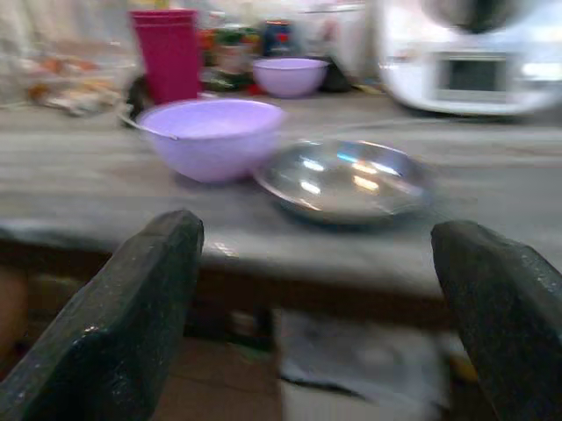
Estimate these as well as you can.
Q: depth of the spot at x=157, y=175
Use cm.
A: 40.5
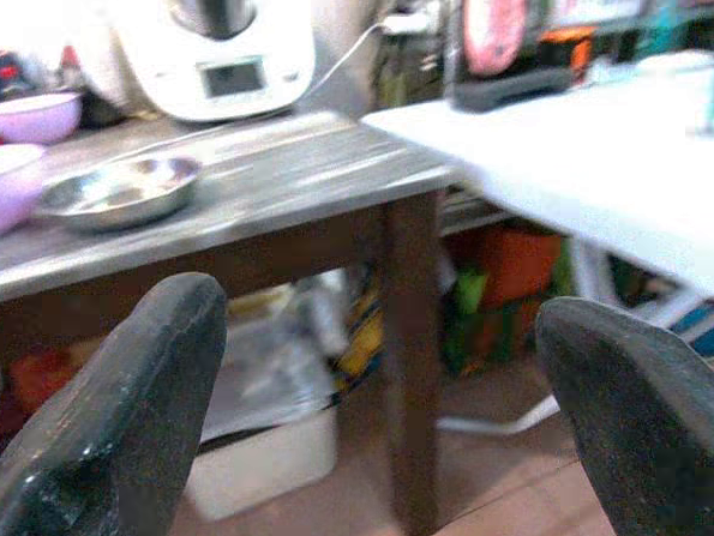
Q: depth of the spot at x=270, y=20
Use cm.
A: 79.9
